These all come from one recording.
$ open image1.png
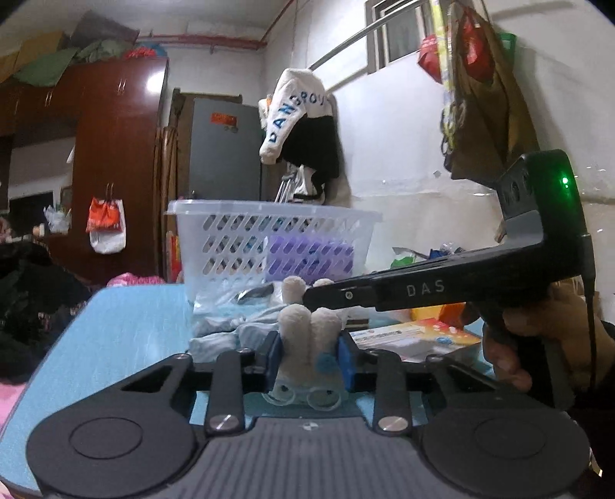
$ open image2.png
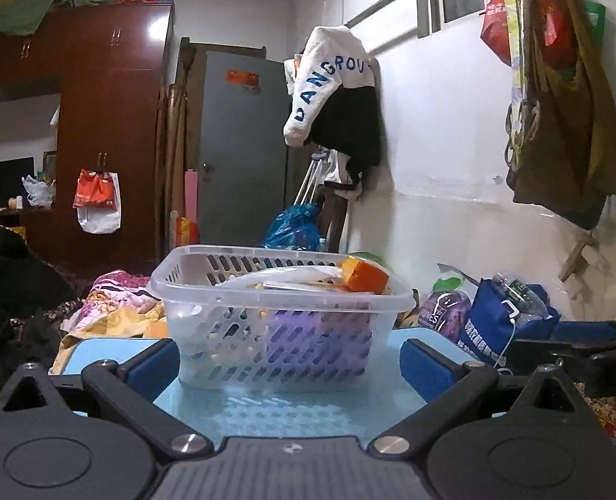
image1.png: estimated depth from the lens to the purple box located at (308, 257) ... 0.361 m
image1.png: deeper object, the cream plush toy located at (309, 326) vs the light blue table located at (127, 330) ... the light blue table
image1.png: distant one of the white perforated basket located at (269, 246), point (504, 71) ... point (504, 71)
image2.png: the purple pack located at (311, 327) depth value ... 0.350 m
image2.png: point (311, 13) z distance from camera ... 2.253 m
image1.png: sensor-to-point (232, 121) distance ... 2.561 m
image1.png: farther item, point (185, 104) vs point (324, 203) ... point (185, 104)
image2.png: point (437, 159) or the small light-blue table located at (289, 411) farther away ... point (437, 159)
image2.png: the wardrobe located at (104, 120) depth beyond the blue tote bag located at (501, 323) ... 1.263 m
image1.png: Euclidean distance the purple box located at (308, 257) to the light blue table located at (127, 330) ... 0.232 m
